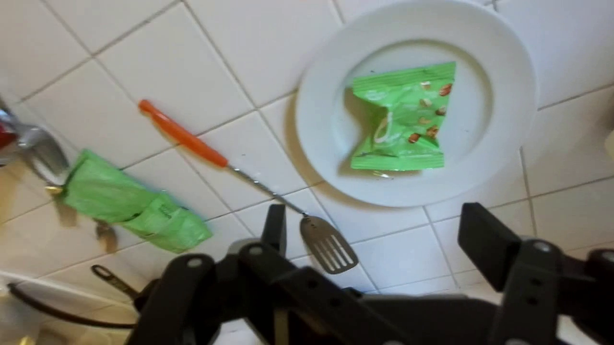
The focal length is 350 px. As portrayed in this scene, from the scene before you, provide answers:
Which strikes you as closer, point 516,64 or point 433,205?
point 516,64

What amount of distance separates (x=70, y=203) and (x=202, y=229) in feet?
0.512

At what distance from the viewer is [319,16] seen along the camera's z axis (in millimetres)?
291

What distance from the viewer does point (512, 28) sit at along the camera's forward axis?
0.263 metres

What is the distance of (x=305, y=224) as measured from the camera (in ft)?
1.472

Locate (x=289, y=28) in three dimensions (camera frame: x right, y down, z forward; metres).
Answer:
(-0.017, -0.124, 0.299)

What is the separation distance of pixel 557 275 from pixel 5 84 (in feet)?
1.559

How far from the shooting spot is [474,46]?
0.279 meters

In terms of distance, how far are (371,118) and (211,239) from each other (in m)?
0.291

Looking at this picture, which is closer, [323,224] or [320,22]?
[320,22]

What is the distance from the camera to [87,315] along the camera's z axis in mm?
663

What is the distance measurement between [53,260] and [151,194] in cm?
28.1

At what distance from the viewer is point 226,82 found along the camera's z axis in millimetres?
336

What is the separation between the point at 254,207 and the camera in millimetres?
442

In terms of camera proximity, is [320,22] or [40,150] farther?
[40,150]

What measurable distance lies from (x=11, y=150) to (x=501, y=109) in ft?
1.607

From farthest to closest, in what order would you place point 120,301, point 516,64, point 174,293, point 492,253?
point 120,301 → point 516,64 → point 492,253 → point 174,293

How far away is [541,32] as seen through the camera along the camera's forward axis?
0.285 metres

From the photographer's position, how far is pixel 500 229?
131 mm

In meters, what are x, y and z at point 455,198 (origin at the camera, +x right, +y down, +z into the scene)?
(0.168, 0.027, 0.405)

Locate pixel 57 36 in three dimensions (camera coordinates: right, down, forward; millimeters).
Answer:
(-230, -126, 321)

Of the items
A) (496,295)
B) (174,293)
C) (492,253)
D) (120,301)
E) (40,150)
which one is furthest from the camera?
(120,301)

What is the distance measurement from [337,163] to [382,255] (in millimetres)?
184
